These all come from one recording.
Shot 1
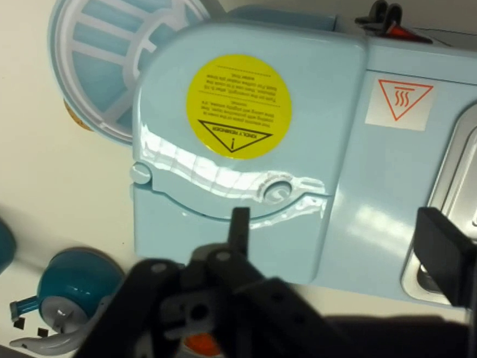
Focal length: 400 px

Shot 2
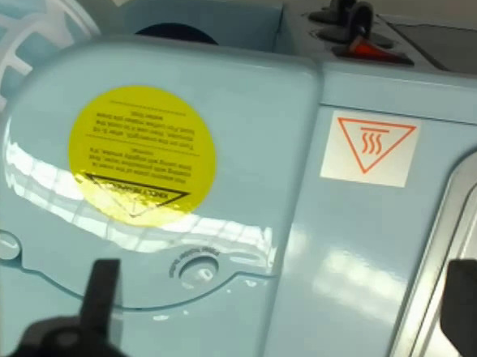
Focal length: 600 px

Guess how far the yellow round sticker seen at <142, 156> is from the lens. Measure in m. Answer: Roughly 0.254m
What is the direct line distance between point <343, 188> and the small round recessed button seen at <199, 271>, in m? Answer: Roughly 0.075m
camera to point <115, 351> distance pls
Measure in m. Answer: Roughly 0.110m
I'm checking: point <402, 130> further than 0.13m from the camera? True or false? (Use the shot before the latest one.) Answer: True
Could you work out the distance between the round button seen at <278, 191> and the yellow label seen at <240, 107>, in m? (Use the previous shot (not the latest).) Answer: Roughly 0.061m
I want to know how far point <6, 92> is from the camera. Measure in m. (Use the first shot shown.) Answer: Roughly 0.504m
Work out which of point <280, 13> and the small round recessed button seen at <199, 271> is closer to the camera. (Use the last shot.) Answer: The small round recessed button seen at <199, 271>
